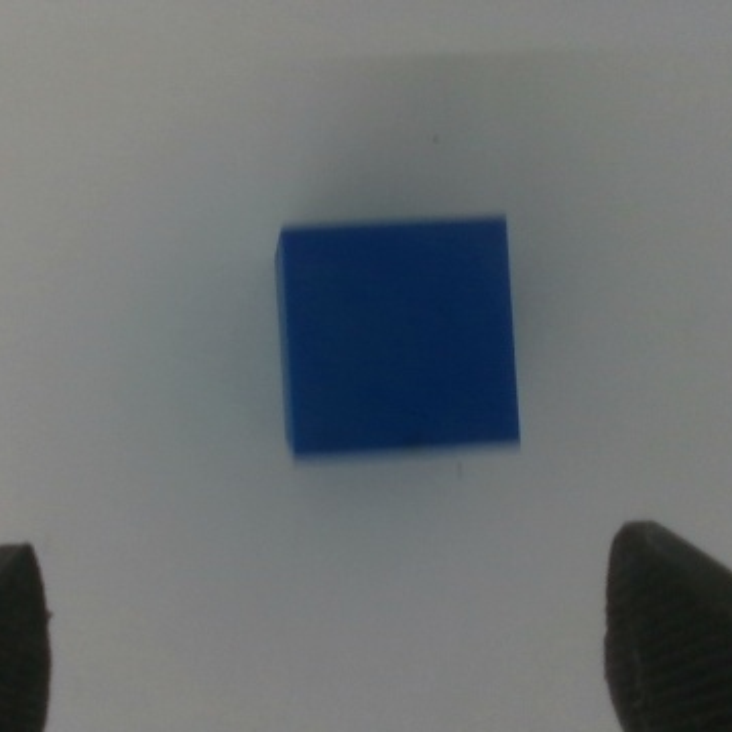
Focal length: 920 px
wrist-cam fingertip alignment to the blue cube	right by 16 mm / up by 3 mm
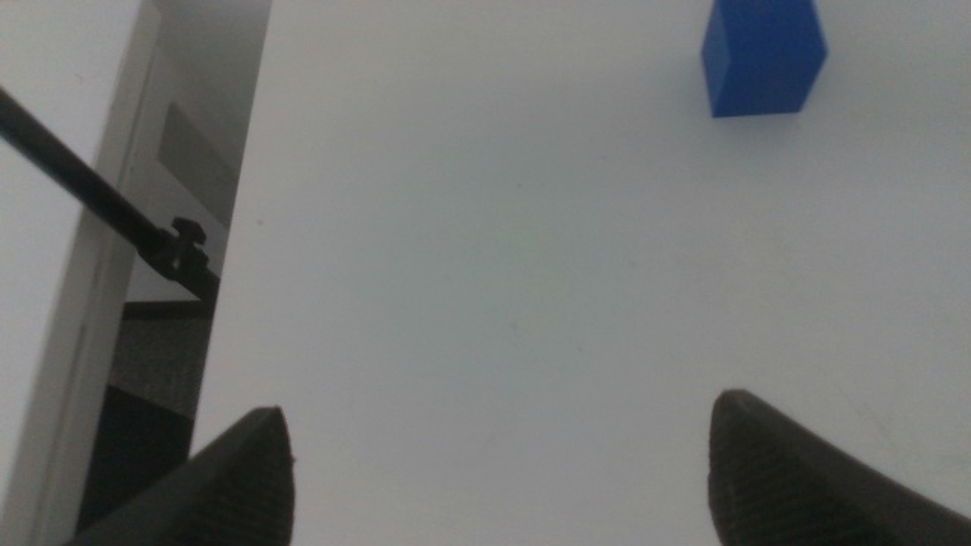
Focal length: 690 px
wrist-cam fingertip alignment to the blue cube	right by 142 mm / up by 43 mm
